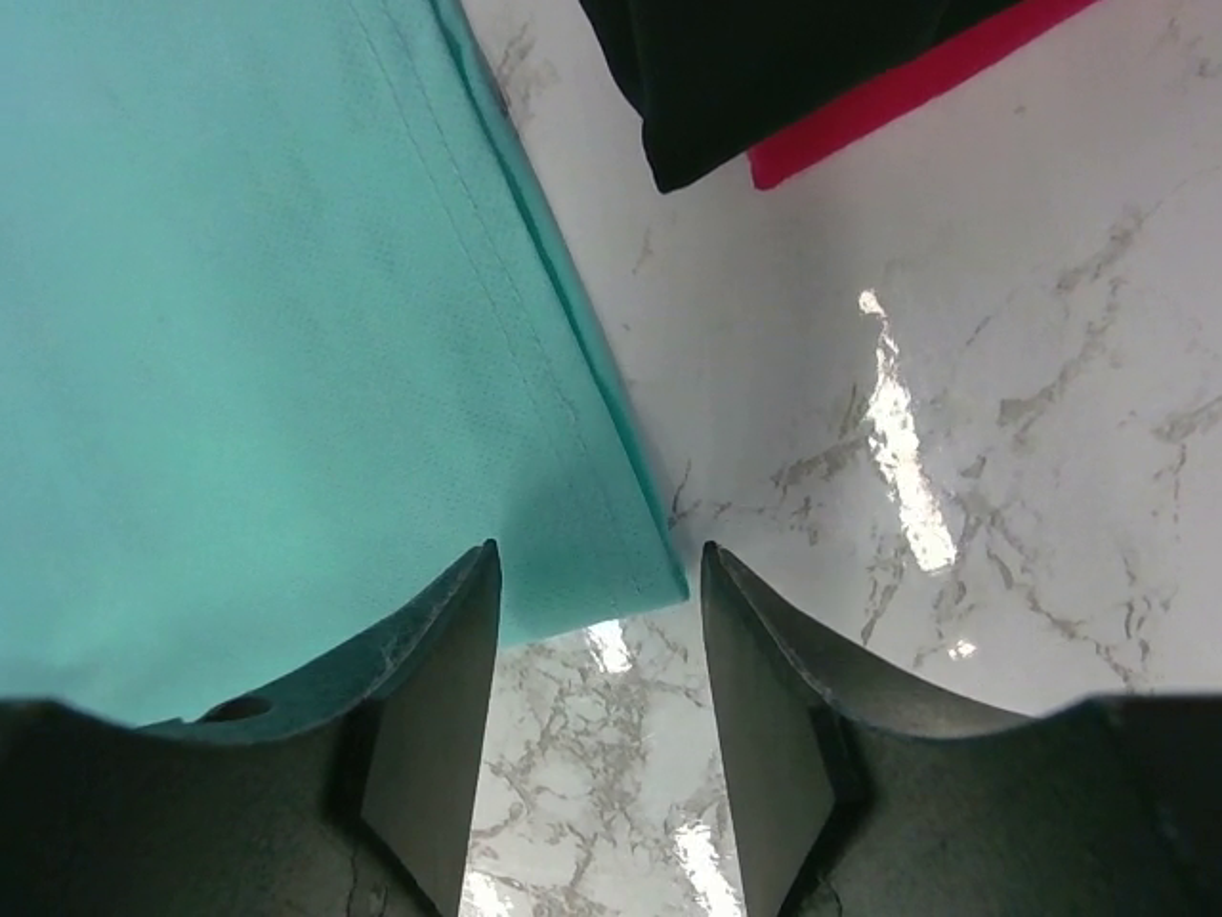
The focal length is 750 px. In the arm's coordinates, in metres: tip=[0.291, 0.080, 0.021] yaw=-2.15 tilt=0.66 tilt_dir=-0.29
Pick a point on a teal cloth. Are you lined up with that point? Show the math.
Teal cloth: at (308, 363)
Going straight down, the gripper lands at: (608, 547)
Gap right in the picture ≈ -0.066 m
Gap up in the picture ≈ 0.038 m
Picture right, in the arm's axes = (cos(yaw), sin(yaw)) = (cos(-2.15), sin(-2.15)) = (-0.547, -0.837)
Picture up, in the arm's axes = (-sin(yaw), cos(yaw)) = (0.837, -0.547)
Move = gap right × picture right + gap up × picture up = -0.066 × (-0.547, -0.837) + 0.038 × (0.837, -0.547) = (0.068, 0.034) m
Goal = tip + move = (0.291, 0.080) + (0.068, 0.034) = (0.359, 0.114) m
Distance to move = √(0.068² + 0.034²) = 0.076 m
Lined up (within 0.02 m)? 0.076 ≥ 0.02, so no
